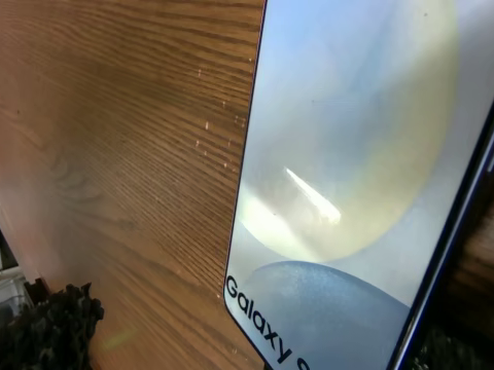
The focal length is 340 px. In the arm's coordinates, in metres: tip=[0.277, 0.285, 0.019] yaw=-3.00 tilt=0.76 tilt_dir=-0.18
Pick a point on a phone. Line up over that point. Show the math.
Phone: pixel (388, 75)
Going straight down, the gripper lands at: (287, 280)
Offset right in the image: about 0.027 m
Offset up in the image: about 0.063 m
Image right, in the arm's axes = (cos(yaw), sin(yaw)) = (cos(-3.00), sin(-3.00)) = (-0.990, -0.141)
Image up, in the arm's axes = (-sin(yaw), cos(yaw)) = (0.141, -0.990)
Move = offset right * image right + offset up * image up = 0.027 * (-0.990, -0.141) + 0.063 * (0.141, -0.990) = (-0.018, -0.066) m
New position = tip + move = (0.277, 0.285) + (-0.018, -0.066) = (0.259, 0.219) m
Length of the move = sqrt((-0.018)^2 + (-0.066)^2) = 0.068 m
Lined up before the move (within 0.02 m)? 0.068 >= 0.02, so no
